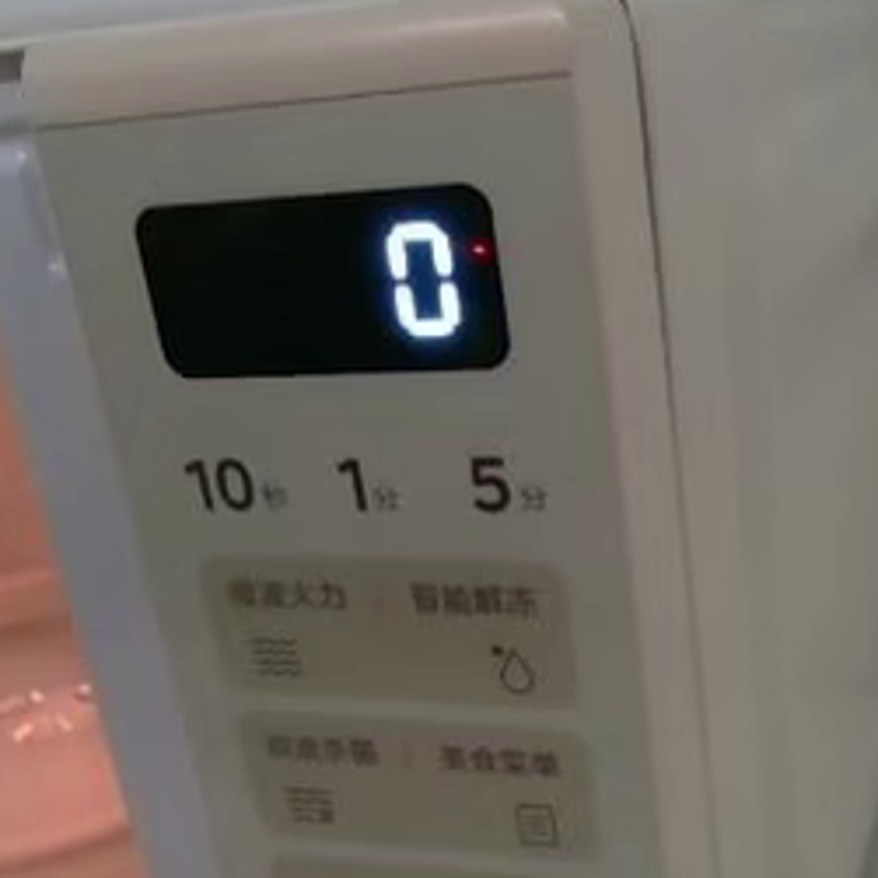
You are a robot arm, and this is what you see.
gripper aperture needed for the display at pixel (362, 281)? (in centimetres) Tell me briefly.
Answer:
Approximately 2.3 cm.
